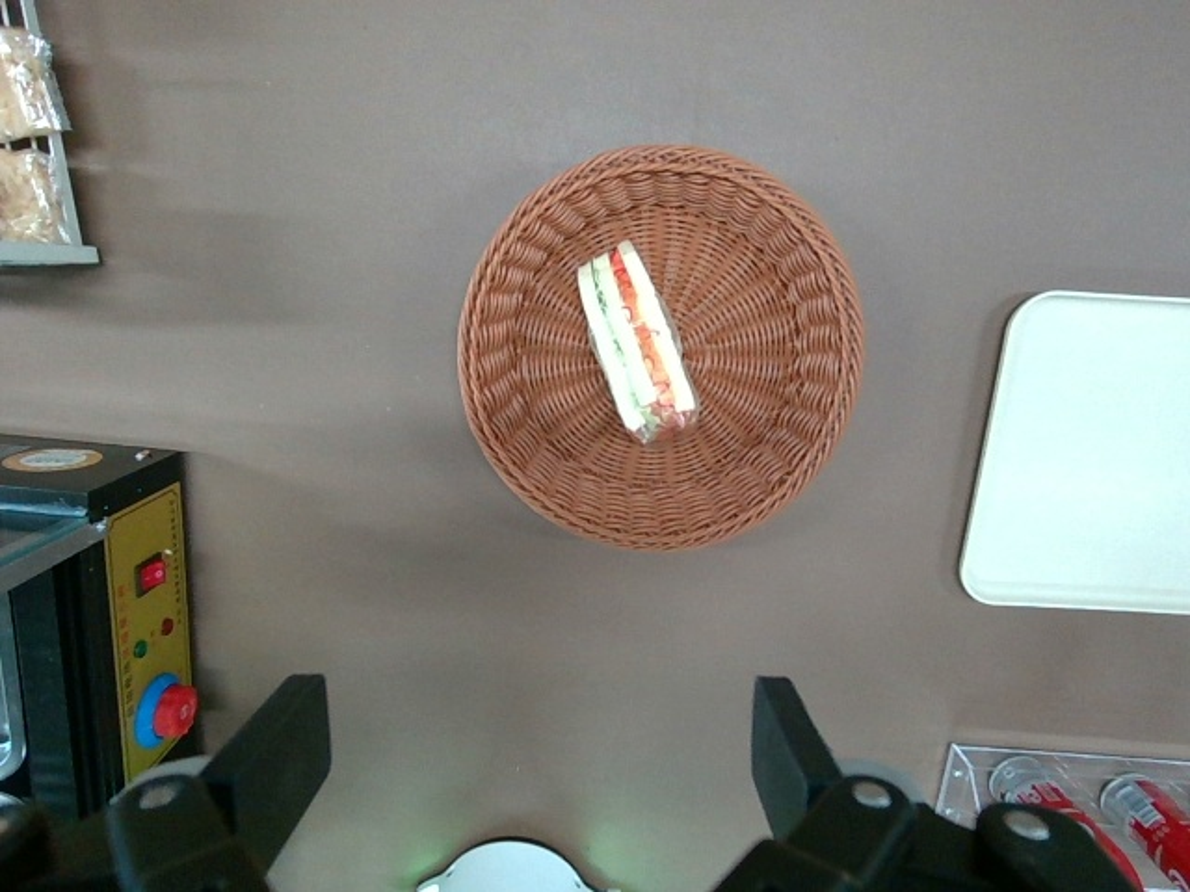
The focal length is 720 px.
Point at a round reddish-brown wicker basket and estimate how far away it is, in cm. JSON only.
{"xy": [781, 428], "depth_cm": 56.6}
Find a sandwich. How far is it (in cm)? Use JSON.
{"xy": [636, 344], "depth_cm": 47.7}
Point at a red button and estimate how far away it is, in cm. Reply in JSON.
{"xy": [153, 575], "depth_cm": 56.2}
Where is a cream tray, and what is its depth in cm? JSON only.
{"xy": [1096, 467], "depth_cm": 59.5}
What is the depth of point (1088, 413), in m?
0.58
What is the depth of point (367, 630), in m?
0.64
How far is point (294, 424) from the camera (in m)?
0.59
